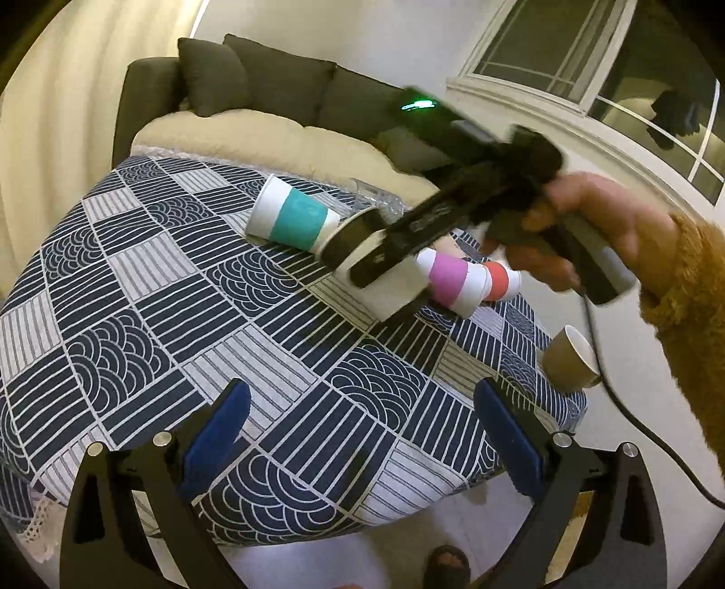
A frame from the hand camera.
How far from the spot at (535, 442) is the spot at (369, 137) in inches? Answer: 52.1
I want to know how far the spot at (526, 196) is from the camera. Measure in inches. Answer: 6.0
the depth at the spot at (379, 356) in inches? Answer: 9.9
